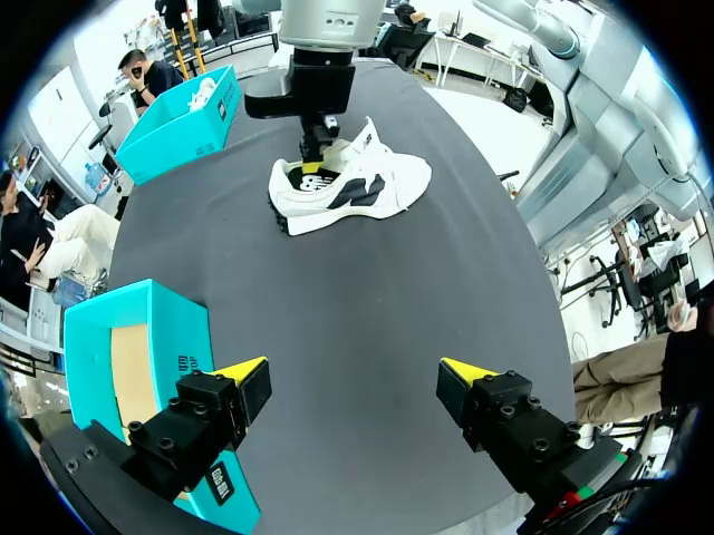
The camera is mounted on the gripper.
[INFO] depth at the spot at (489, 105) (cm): 211
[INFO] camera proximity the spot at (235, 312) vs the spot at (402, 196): spot at (235, 312)
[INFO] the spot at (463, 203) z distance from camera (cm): 43
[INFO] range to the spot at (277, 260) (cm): 36
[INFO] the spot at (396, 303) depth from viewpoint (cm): 35
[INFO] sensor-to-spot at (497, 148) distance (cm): 168
